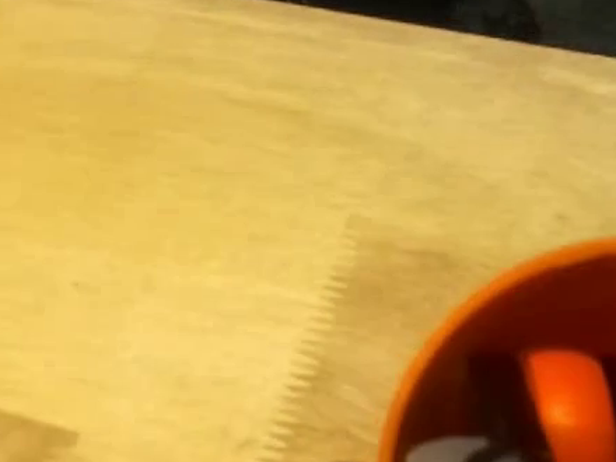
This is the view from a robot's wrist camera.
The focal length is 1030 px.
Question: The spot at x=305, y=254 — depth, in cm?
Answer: The z-distance from the camera to the spot at x=305, y=254 is 26.5 centimetres.

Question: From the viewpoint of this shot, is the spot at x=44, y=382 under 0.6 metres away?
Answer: Yes

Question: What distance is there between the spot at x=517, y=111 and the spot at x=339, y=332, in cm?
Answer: Between the spot at x=517, y=111 and the spot at x=339, y=332, the distance is 8.4 centimetres.

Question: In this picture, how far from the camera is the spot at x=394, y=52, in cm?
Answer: The depth of the spot at x=394, y=52 is 30.2 centimetres.

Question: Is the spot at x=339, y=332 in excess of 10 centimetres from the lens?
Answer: Yes

